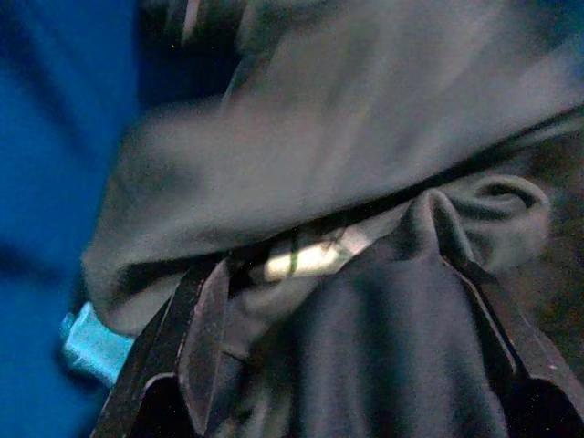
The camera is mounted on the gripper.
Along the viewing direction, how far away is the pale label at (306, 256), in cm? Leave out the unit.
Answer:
10.9
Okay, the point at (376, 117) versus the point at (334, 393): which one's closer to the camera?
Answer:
point at (334, 393)
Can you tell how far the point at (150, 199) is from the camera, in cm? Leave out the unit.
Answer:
10.0
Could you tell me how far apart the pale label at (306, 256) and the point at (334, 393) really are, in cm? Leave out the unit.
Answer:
4.4
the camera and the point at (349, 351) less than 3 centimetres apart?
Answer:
No
